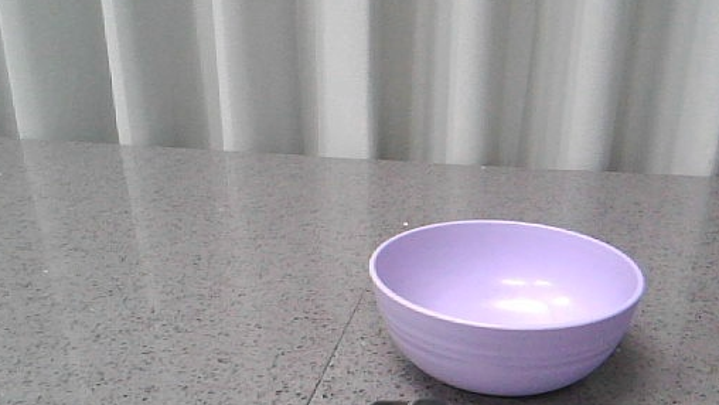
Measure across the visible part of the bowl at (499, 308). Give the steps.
Physical size ≈ 11.7 cm
Edge pixels: (378, 308), (636, 308)
Apparent size = 636 − 378 = 258 px
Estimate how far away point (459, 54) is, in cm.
72.7
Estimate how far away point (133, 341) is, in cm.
39.3
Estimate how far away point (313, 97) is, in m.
0.79
